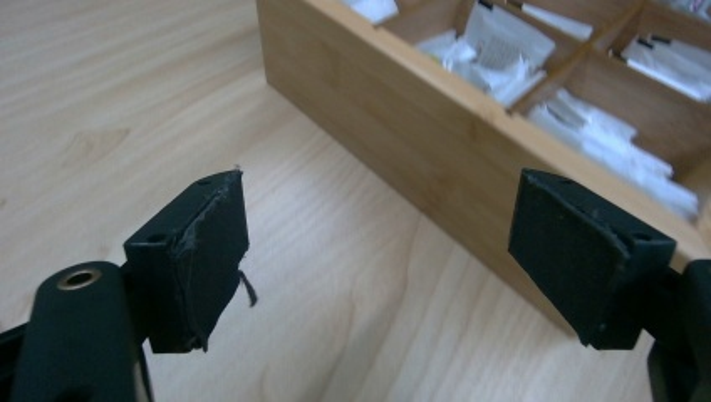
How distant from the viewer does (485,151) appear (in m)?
0.142

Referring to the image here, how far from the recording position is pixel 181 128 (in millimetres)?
216

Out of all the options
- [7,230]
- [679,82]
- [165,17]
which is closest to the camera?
[7,230]

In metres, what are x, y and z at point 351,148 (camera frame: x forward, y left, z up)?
(0.213, 0.002, 0.031)

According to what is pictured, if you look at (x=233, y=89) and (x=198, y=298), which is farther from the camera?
(x=233, y=89)

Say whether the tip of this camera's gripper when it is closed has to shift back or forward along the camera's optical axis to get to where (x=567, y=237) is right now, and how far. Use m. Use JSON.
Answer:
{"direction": "back", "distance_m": 0.044}

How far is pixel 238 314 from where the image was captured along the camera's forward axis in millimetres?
159

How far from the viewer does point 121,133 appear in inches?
8.26

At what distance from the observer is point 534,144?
5.04 inches

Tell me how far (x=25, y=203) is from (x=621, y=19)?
31.4 cm

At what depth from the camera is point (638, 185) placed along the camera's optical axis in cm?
12.4

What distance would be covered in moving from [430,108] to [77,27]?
270 mm

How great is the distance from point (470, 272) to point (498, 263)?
0.046 feet

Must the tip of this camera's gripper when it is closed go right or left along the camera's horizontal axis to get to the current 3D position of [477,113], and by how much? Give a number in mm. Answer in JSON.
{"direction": "right", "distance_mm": 35}

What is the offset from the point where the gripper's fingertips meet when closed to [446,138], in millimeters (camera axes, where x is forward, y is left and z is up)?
(42, -29, 29)

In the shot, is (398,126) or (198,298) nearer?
(198,298)

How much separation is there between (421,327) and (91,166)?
7.52 inches

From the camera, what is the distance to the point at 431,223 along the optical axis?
0.636 ft

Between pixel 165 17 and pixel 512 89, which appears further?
pixel 165 17

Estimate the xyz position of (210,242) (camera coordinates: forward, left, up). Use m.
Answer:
(0.074, 0.030, -0.008)

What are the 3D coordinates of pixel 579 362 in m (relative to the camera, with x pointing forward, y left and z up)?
(0.160, -0.099, -0.072)

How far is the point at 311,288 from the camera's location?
16.9 centimetres

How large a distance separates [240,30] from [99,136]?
0.423ft

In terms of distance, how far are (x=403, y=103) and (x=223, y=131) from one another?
11.5cm

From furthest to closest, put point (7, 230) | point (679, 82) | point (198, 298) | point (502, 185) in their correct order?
point (679, 82) > point (7, 230) > point (502, 185) > point (198, 298)

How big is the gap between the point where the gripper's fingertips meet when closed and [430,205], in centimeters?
8.2

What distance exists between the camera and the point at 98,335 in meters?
0.050
